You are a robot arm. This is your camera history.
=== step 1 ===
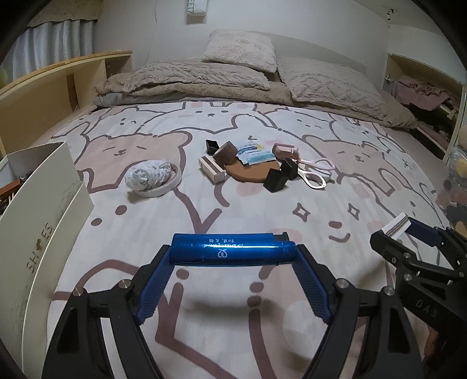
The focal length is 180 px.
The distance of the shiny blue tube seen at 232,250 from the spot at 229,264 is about 0.4 in.
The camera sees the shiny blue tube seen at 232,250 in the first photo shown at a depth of 4.2 in.
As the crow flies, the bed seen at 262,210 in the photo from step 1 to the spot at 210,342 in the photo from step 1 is 6.9 in.
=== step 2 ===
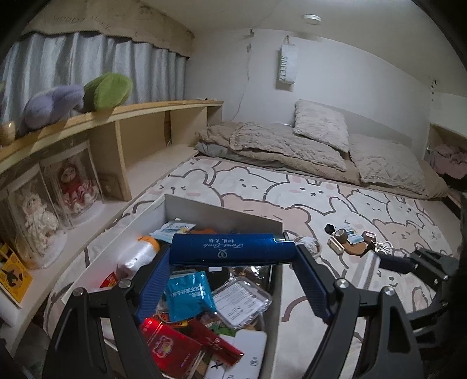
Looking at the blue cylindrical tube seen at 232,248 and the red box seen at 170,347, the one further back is the red box.
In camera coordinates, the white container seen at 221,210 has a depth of 14.2 in.
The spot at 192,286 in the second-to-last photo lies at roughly 6.2 in from the camera.
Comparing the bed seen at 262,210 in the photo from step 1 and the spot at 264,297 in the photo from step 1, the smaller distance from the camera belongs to the spot at 264,297 in the photo from step 1.
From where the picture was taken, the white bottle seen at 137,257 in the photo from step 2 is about 10.1 in away.
